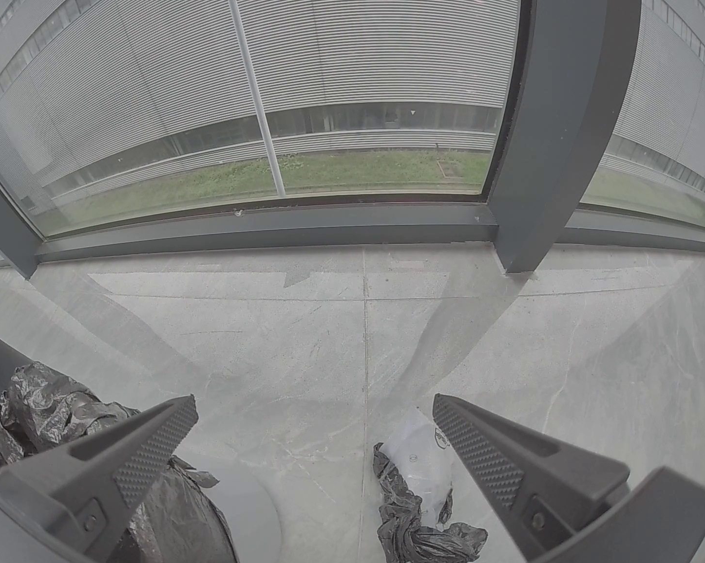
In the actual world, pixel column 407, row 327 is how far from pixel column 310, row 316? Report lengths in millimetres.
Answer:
146 millimetres
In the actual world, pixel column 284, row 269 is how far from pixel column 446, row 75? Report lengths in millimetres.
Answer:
407 millimetres
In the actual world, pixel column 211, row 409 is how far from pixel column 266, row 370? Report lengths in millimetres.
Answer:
98 millimetres
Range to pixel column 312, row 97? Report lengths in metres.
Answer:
0.331 metres
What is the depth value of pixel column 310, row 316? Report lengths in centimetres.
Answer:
38.2 centimetres
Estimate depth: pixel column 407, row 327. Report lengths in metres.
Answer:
0.372 metres
